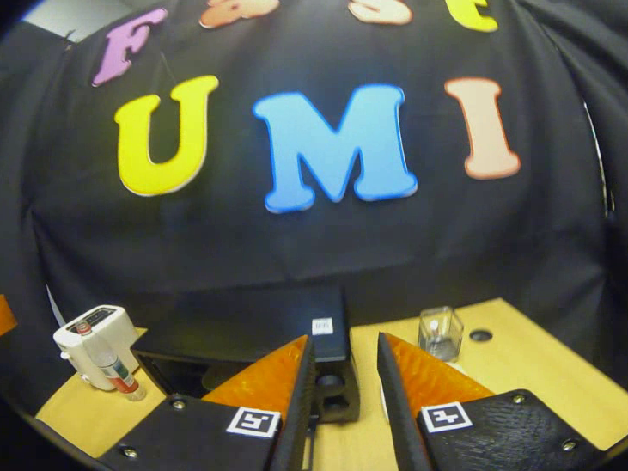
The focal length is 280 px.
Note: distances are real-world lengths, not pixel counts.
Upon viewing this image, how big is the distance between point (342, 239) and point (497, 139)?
468 mm

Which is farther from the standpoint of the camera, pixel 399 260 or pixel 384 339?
pixel 399 260

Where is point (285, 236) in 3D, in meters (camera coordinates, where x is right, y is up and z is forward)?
(-0.062, -0.003, 0.594)

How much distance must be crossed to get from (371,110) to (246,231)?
403 millimetres

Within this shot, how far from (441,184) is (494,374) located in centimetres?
47.2

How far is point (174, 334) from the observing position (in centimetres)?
38.3

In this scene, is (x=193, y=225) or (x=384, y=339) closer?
(x=384, y=339)

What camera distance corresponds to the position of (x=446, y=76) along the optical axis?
48.7cm

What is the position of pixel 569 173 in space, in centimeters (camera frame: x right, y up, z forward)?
(66.1, 17.8, 46.4)

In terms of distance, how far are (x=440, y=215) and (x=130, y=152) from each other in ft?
2.509

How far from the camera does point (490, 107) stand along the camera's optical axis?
1.617 ft

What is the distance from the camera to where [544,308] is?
56.2 cm

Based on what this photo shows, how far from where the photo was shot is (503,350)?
42.9 centimetres

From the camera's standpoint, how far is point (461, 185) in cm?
54.7

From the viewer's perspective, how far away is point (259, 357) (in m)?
0.324

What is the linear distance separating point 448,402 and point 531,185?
0.711m

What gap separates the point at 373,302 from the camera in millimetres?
632

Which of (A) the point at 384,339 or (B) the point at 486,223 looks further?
(B) the point at 486,223

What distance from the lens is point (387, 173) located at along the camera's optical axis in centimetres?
54.7

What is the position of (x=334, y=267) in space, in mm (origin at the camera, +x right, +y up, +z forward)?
(45, -82, 609)

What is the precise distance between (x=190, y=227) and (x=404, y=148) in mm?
518
